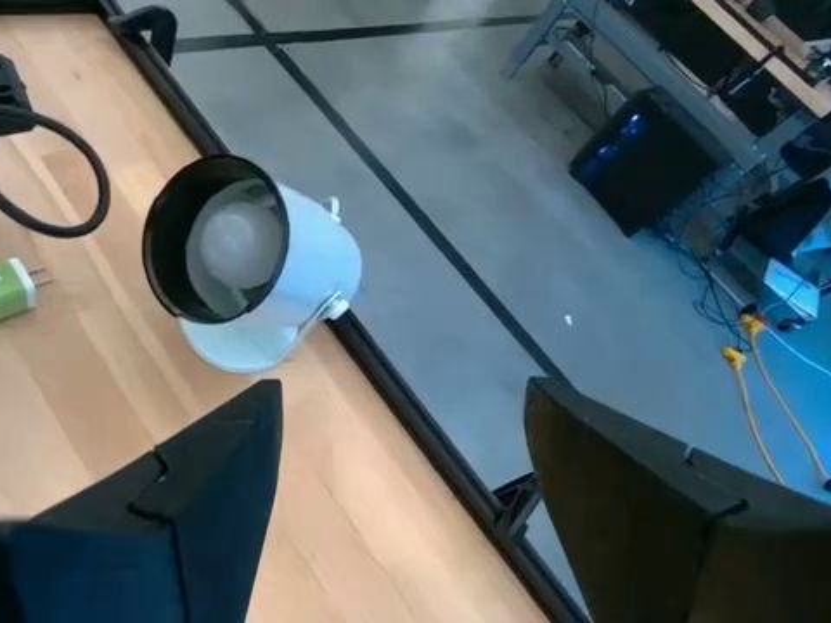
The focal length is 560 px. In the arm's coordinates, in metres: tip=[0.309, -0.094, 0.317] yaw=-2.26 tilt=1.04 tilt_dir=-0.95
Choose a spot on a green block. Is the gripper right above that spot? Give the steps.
Green block: pixel (0, 288)
Spot straight below the gripper: (165, 619)
Offset right in the picture ≈ -0.157 m
Offset up in the picture ≈ 0.193 m
Picture right, in the arm's axes = (cos(yaw), sin(yaw)) = (cos(-2.26), sin(-2.26)) = (-0.636, -0.772)
Picture up, in the arm's axes = (-sin(yaw), cos(yaw)) = (0.772, -0.636)
Move = offset right × picture right + offset up × picture up = -0.157 × (-0.636, -0.772) + 0.193 × (0.772, -0.636) = (0.249, -0.002) m
New position = tip + move = (0.309, -0.094) + (0.249, -0.002) = (0.558, -0.096) m
Length of the move = √(0.249² + (-0.002)²) = 0.249 m
Lined up (within 0.02 m)? 0.249 ≥ 0.02, so no
